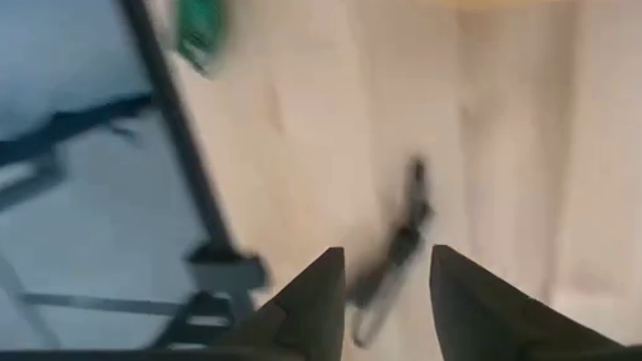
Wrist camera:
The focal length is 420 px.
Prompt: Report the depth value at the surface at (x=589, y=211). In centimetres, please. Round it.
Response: about 20 centimetres

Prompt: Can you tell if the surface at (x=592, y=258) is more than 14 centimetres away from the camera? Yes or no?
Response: yes

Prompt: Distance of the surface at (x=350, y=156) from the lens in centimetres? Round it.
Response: about 22 centimetres

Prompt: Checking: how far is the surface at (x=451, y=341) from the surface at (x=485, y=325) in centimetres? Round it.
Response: about 2 centimetres

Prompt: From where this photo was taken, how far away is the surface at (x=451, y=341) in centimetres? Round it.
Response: about 9 centimetres

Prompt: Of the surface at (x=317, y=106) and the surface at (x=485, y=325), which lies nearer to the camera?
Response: the surface at (x=485, y=325)

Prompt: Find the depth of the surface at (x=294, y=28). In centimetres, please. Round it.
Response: about 20 centimetres

